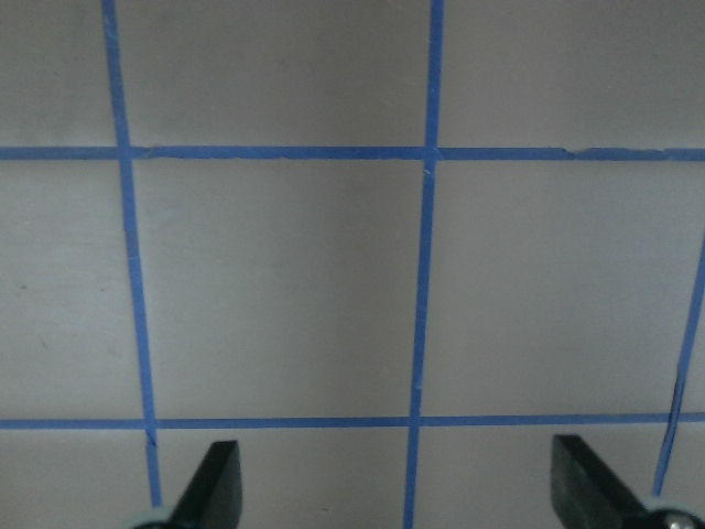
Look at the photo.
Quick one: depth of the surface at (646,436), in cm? About 47.9 cm.
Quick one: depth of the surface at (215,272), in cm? About 42.6 cm.
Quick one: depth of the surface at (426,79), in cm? About 38.9 cm.
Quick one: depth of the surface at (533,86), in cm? About 39.2 cm.
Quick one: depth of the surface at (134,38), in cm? About 37.6 cm.
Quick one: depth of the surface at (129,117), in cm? About 39.1 cm.
